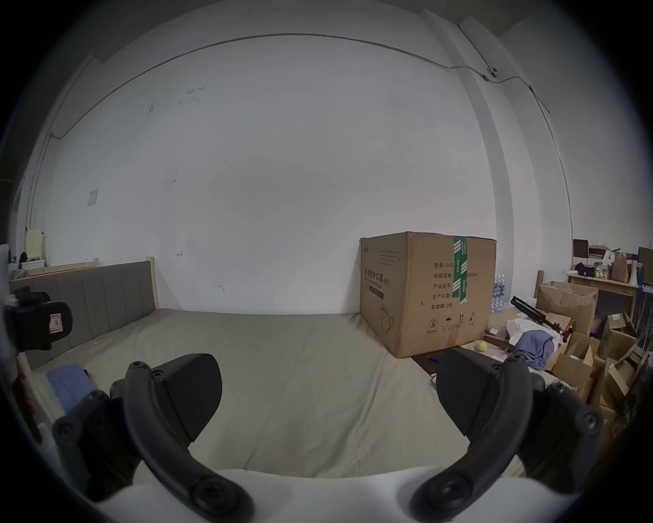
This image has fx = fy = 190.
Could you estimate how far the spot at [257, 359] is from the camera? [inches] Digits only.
25.6
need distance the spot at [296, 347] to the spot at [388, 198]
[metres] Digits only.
1.089
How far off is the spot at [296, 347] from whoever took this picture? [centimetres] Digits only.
77.1
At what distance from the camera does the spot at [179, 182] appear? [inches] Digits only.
41.8
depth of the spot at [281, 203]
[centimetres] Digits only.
117.2
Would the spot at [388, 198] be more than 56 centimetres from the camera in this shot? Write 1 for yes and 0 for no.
1
